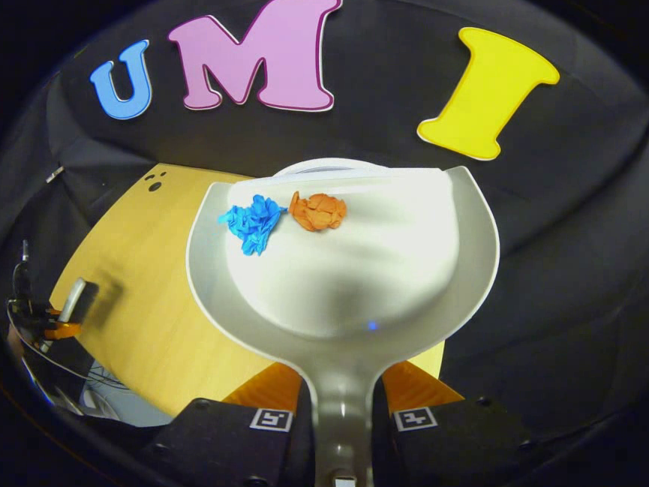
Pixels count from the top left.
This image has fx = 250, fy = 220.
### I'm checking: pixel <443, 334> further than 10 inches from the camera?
No

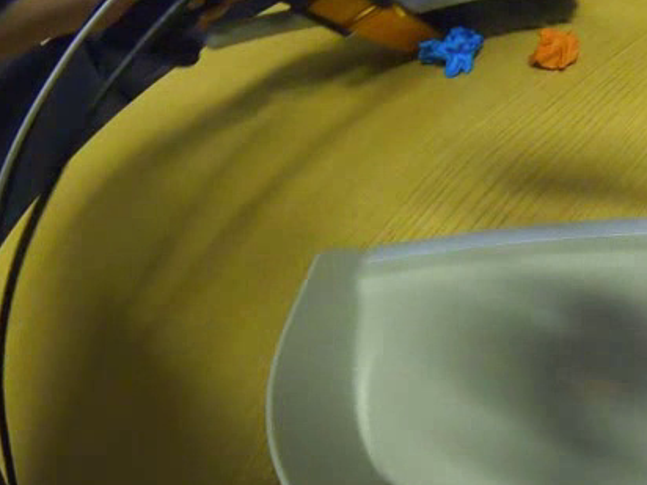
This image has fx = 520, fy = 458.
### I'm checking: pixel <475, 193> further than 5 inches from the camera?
Yes

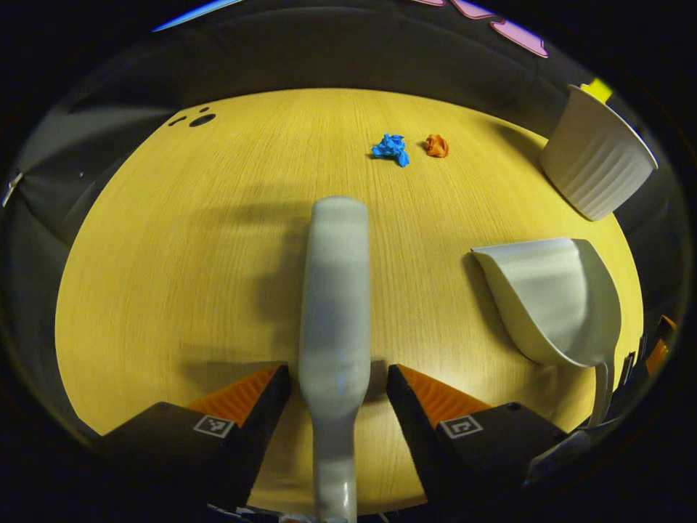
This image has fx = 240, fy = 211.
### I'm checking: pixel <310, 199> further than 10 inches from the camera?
No

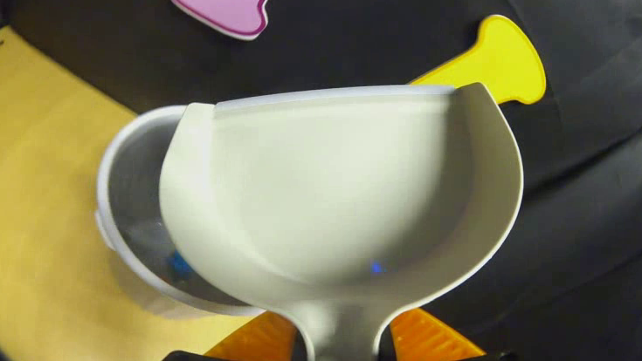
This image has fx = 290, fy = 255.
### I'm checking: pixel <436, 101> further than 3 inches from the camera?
Yes

